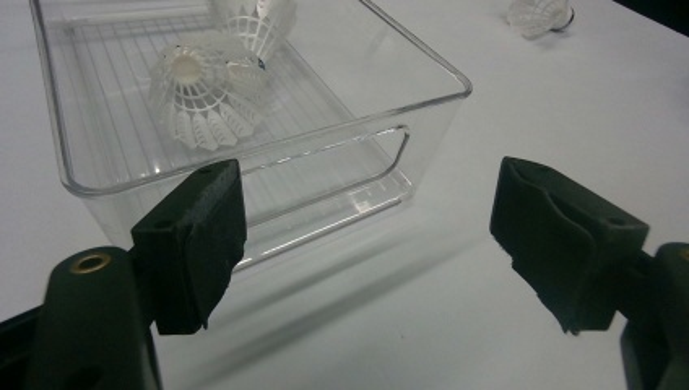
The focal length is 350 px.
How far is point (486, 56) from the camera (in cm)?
36.0
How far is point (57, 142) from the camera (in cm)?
10.3
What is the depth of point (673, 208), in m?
0.251
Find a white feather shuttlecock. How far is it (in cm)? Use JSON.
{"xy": [208, 116], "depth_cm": 22.7}
